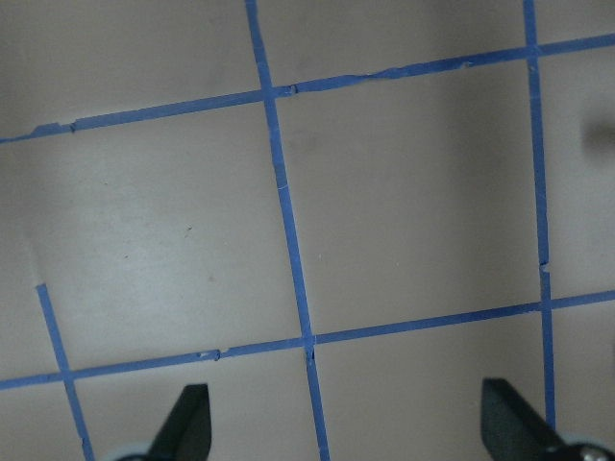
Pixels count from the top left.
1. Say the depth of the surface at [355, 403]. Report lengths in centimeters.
46.2 centimeters.
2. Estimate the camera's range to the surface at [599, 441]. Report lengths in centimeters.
47.8 centimeters.
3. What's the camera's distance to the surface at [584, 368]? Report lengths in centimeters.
45.8 centimeters.
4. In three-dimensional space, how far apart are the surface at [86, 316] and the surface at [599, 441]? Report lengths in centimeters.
55.1 centimeters.
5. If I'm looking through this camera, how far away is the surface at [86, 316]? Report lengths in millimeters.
437 millimeters.
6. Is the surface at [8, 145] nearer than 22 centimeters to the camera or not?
No.
